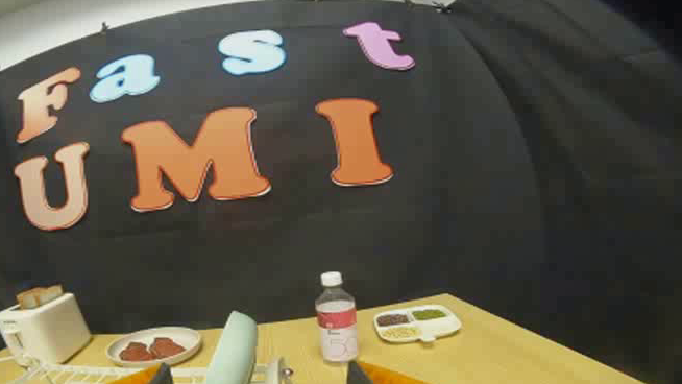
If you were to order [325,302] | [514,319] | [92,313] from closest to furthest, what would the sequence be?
[325,302] → [92,313] → [514,319]

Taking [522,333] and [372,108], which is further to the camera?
[372,108]

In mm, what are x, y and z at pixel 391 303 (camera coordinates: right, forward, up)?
(128, 753, -286)

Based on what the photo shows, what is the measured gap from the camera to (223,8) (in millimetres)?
775

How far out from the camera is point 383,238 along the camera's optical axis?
0.765 m

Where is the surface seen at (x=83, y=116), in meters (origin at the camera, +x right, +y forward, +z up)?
(-0.619, 0.672, 0.259)

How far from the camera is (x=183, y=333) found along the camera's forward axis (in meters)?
0.604

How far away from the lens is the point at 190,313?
663mm

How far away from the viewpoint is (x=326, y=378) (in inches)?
16.82

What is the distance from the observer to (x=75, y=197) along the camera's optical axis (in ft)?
2.111

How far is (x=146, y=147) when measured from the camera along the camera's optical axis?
690mm

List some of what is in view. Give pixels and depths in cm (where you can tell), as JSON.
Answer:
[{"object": "water bottle", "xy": [338, 319]}, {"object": "divided tray", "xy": [418, 322], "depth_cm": 56.1}, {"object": "white toaster", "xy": [42, 328], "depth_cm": 39.5}]

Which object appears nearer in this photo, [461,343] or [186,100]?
[461,343]

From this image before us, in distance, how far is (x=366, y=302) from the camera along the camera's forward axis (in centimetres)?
74.2

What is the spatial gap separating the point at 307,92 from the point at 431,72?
348 mm

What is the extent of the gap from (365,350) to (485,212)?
51.1 cm

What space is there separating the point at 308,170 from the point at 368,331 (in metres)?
0.403

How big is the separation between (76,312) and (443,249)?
2.856 feet
